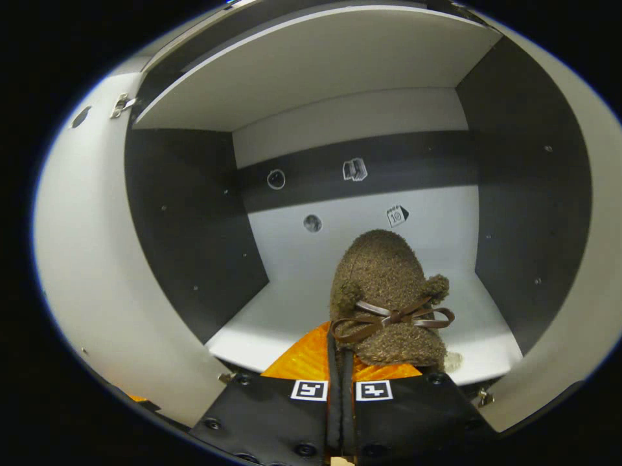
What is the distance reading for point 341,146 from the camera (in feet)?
1.158

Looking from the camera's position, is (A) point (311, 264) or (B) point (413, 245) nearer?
(B) point (413, 245)

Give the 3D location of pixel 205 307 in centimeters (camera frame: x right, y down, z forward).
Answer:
(-20.3, 15.3, 32.8)

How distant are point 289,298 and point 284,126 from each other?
0.413 meters

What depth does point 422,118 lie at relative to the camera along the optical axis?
0.278m

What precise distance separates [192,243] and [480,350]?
0.487 metres

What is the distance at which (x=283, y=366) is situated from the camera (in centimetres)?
8.5

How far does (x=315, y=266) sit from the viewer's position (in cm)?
46.3

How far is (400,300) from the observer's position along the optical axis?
11.4cm

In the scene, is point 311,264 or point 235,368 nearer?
point 235,368

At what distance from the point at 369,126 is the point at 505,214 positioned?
0.284m

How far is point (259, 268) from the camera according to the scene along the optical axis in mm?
500

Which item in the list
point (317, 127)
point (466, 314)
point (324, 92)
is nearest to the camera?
point (466, 314)

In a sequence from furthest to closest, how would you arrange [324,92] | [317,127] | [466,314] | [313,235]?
[313,235], [317,127], [324,92], [466,314]

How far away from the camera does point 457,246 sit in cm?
33.0

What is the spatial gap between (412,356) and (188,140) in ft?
1.543

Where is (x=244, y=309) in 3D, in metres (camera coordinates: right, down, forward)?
(-0.151, 0.187, 0.411)

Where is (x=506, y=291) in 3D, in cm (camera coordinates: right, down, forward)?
(27.6, 9.7, 18.6)

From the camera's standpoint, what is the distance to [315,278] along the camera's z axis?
47.6cm

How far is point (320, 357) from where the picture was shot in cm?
9.2

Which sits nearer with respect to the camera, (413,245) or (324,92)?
(324,92)

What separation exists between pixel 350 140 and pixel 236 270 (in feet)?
1.239

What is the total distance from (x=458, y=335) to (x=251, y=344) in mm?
328
